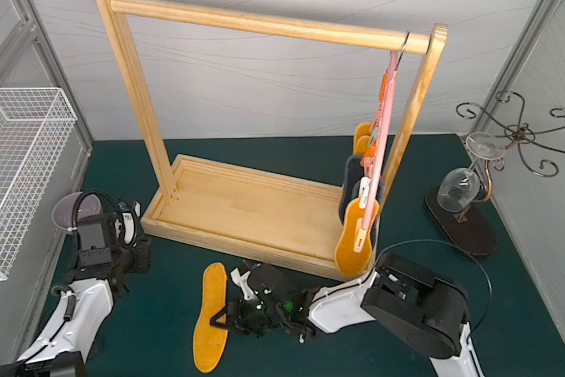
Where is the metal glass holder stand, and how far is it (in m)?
(475, 225), 1.036 m
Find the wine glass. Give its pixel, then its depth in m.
(459, 190), 0.870 m
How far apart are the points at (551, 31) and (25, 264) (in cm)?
133.9
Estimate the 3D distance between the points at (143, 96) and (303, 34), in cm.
37.3
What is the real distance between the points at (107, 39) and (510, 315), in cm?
100.9
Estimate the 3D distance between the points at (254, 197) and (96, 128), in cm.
53.7
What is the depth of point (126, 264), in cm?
74.8
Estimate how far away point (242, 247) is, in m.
0.980
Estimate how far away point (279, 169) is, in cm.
110.4
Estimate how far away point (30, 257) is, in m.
0.951
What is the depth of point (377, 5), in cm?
95.8
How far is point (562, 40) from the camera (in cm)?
91.7
